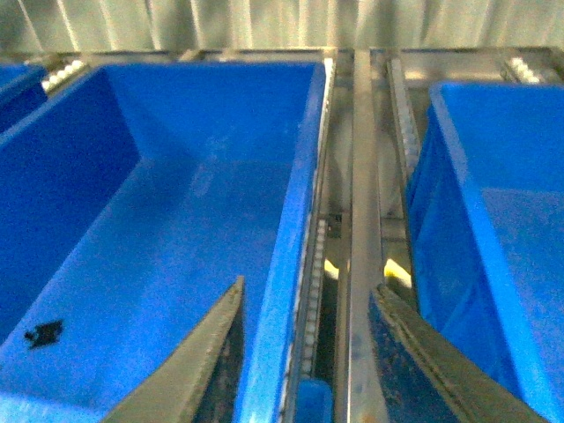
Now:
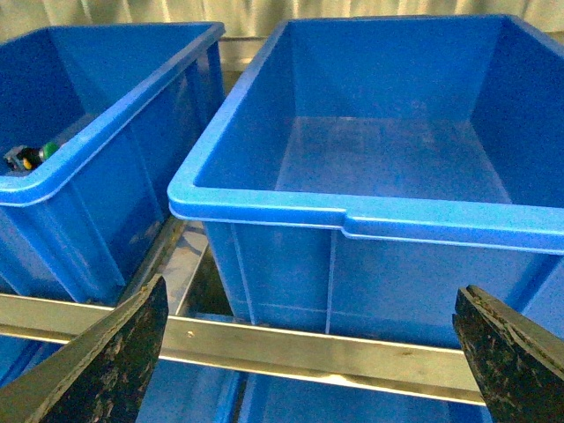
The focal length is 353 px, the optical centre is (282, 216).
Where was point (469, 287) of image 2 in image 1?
on the gripper
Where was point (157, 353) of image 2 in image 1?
on the gripper
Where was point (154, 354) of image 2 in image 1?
on the gripper
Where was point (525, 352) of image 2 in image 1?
on the gripper
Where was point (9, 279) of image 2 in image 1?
out of view
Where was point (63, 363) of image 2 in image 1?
on the gripper
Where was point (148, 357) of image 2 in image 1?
on the gripper
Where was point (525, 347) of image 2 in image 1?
on the gripper
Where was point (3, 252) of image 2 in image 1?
out of view
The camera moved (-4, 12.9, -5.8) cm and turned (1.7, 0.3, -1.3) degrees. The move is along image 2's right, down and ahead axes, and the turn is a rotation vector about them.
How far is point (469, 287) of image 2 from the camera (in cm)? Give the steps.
In image 1: it moves with the camera, so can't triangulate
Depth ≈ 9.7 cm
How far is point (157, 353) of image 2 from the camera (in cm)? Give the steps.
In image 1: it moves with the camera, so can't triangulate
Depth ≈ 9.3 cm
